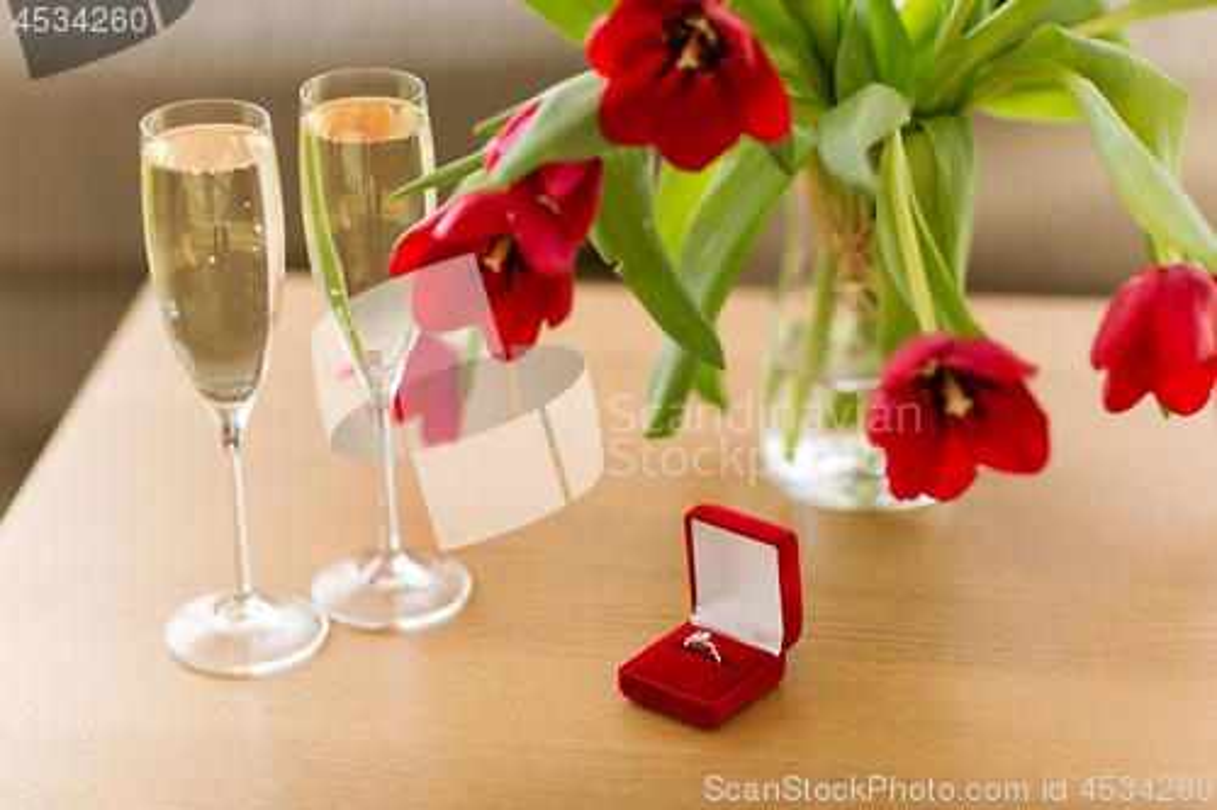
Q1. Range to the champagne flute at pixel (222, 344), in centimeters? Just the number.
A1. 79.9

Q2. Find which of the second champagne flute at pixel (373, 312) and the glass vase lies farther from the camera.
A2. glass vase

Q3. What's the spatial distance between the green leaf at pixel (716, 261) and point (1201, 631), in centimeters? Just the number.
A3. 25.1

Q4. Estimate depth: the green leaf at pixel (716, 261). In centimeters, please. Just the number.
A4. 88.8

